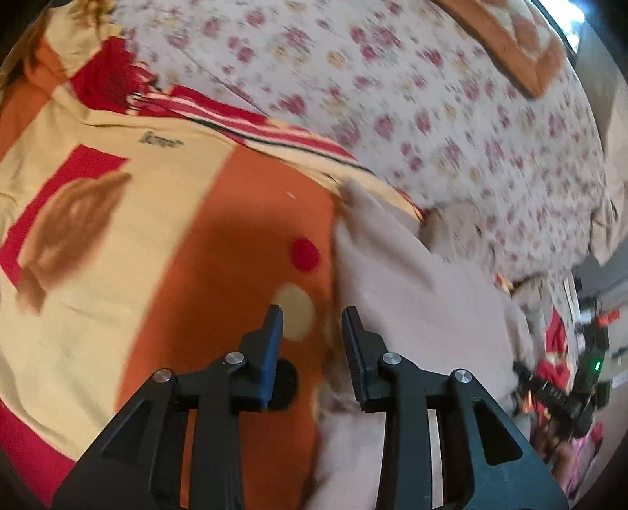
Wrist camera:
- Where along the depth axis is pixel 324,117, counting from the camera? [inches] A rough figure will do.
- 10 inches
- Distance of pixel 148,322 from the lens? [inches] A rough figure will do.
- 5 inches
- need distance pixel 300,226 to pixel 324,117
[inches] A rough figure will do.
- 6 inches
